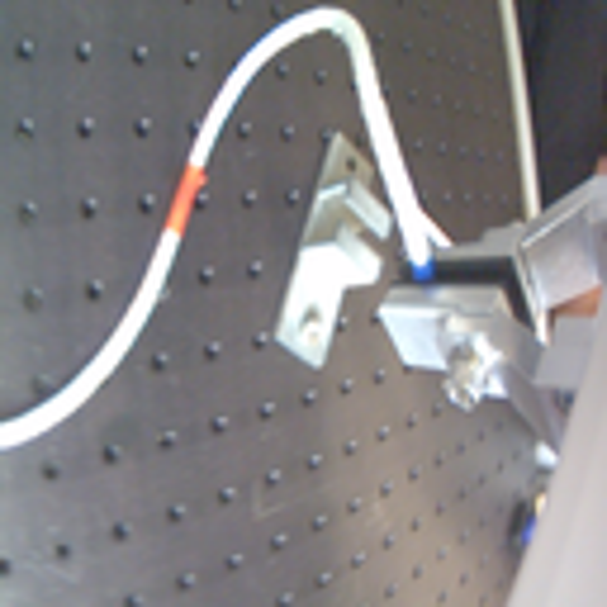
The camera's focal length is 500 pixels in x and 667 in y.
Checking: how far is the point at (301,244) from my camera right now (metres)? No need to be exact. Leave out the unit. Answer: 0.24
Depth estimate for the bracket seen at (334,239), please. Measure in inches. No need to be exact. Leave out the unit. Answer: 9
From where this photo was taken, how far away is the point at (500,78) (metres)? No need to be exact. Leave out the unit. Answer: 0.37
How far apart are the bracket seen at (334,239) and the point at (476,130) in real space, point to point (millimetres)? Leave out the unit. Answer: 180
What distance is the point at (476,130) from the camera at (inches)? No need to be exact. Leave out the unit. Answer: 13
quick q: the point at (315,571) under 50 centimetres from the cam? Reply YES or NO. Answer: YES
